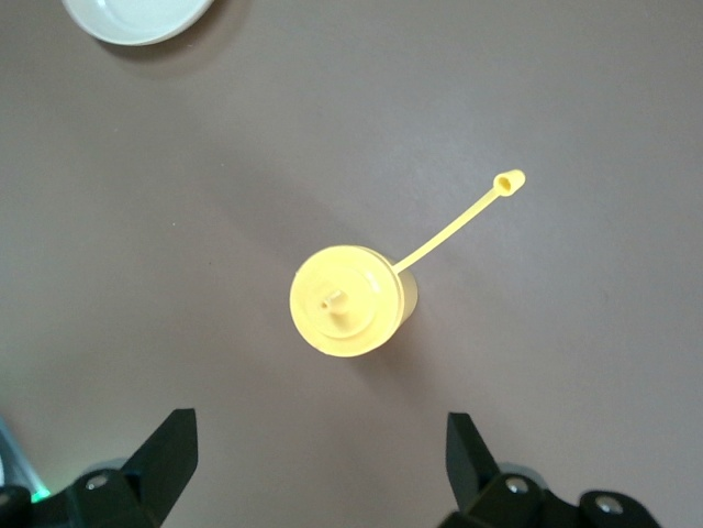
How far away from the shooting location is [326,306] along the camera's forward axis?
0.20 meters

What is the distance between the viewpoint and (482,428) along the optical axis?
366 mm

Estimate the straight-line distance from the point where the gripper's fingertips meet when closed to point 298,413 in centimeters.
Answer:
25.4

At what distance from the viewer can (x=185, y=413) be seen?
0.14 m

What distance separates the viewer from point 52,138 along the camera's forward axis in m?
0.47

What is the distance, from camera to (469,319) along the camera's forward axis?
372 mm

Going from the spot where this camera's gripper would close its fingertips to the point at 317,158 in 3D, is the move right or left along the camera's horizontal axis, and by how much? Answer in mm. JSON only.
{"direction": "left", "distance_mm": 24}

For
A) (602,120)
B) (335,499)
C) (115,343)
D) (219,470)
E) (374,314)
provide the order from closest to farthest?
(374,314)
(602,120)
(335,499)
(219,470)
(115,343)

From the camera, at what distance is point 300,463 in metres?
0.40

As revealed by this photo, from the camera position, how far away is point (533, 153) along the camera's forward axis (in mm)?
366

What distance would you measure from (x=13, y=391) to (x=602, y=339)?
23.71 inches

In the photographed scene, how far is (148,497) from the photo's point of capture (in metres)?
0.11

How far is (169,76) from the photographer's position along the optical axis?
0.44 meters

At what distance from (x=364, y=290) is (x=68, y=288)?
414 mm

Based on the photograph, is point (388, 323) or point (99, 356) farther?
point (99, 356)

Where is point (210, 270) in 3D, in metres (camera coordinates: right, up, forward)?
(-0.144, -0.004, 0.425)

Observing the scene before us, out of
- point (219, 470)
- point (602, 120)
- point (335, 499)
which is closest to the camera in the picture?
point (602, 120)

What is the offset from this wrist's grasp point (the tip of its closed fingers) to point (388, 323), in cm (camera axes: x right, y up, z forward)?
(2.7, 3.2, 3.9)

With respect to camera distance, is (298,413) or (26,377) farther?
(26,377)

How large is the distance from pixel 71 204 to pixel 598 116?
530 millimetres

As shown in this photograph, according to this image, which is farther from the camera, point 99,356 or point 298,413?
point 99,356

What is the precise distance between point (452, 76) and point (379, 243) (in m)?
0.17

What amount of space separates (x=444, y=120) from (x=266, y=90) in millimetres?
178

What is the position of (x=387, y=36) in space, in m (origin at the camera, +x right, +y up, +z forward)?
(0.031, 0.215, 0.398)

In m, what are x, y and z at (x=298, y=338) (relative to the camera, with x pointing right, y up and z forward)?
(-0.053, -0.069, 0.403)

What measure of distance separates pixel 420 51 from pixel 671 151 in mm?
229

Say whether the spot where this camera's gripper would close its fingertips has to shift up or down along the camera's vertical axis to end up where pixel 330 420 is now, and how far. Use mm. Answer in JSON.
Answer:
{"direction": "down", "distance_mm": 84}
